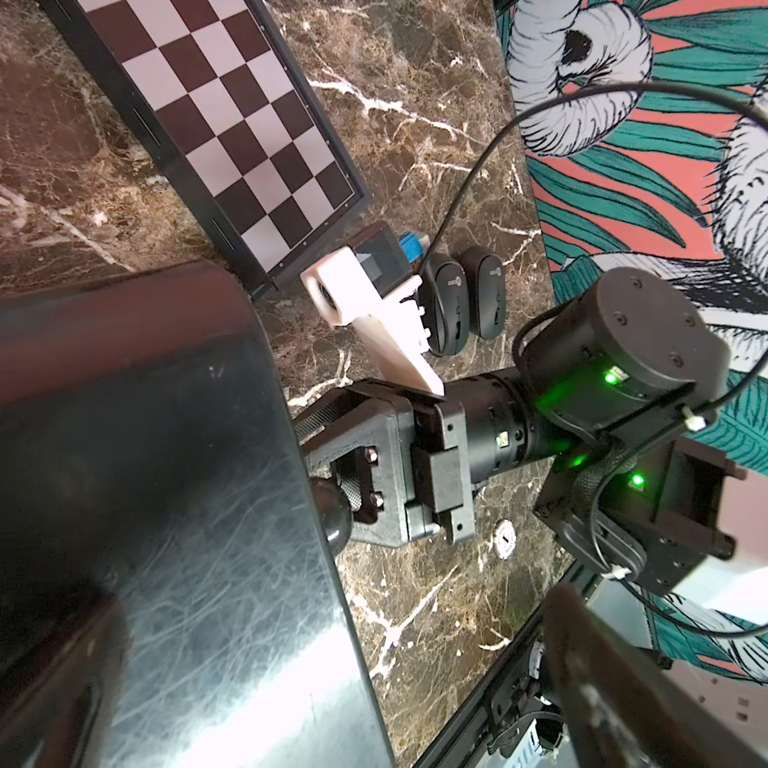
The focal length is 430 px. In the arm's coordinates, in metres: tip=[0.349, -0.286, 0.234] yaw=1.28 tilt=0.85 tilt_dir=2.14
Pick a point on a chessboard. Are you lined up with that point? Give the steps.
Chessboard: pixel (222, 119)
Where the gripper would land if lowered vertically: (267, 579)
Error right in the image ≈ 0.036 m, ignoring height (the point only appears left of the landing spot because of the viewpoint)
Error up in the image ≈ 0.232 m
Image right, in the arm's axes = (cos(yaw), sin(yaw)) = (cos(1.28), sin(1.28)) = (0.287, 0.958)
Image up, in the arm's axes = (-sin(yaw), cos(yaw)) = (-0.958, 0.287)
Move = error right × image right + error up × image up = 0.036 × (0.287, 0.958) + 0.232 × (-0.958, 0.287) = (-0.212, 0.101) m
Goal = tip + move = (0.349, -0.286) + (-0.212, 0.101) = (0.137, -0.185) m
Length of the move = √((-0.212)² + 0.101²) = 0.235 m
Lined up (within 0.02 m)? 0.235 ≥ 0.02, so no
